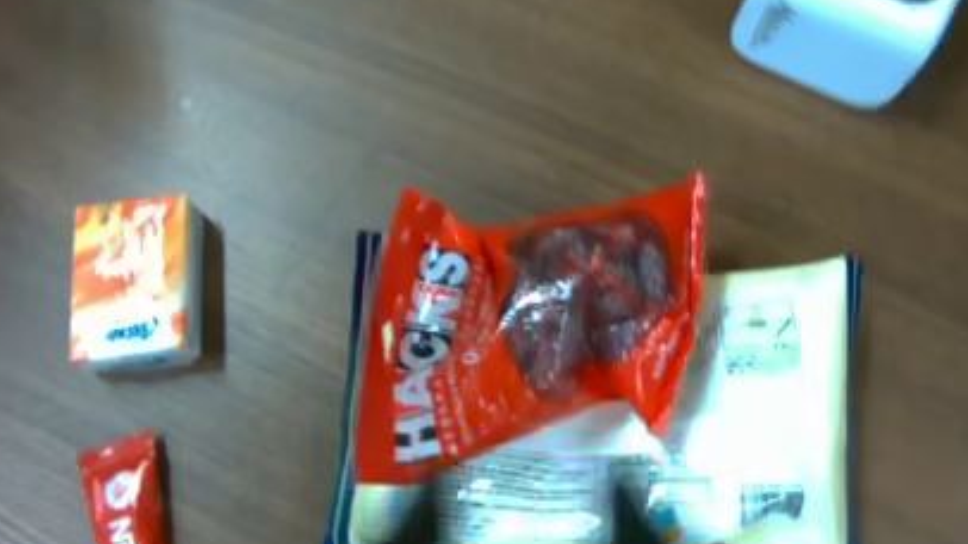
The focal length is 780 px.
**Question:** From the camera's view, the space between the red packet at (118, 468) and the barcode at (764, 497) lies on which side of the red packet at (118, 468), left or right?
**Answer:** right

**Question:** When the red packet at (118, 468) is spotted after the barcode during a straight side-to-side glance across the photo, toward which side, right or left, is the glance moving?
**Answer:** left

